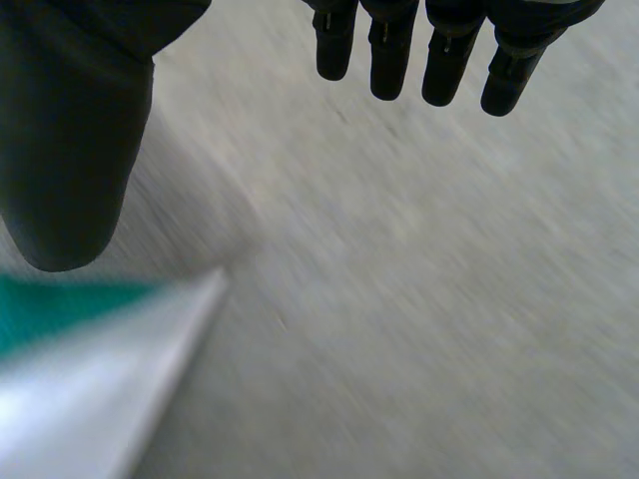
The spot at column 365, row 111 sits fifty-five centimetres from the camera.
The spot at column 408, row 191 lies at roughly fifty-eight centimetres from the camera.
The vector from the spot at column 247, row 142 to the spot at column 408, row 191 has a length of twenty-five centimetres.
The photo places the spot at column 146, row 217 at a depth of fifty-nine centimetres.
Out of the spot at column 247, row 142 and the spot at column 259, row 345, closest to the camera is the spot at column 247, row 142.
In this image, the depth of the spot at column 606, row 152 is roughly fifty-seven centimetres.
The depth of the spot at column 194, row 421 is sixty-nine centimetres.
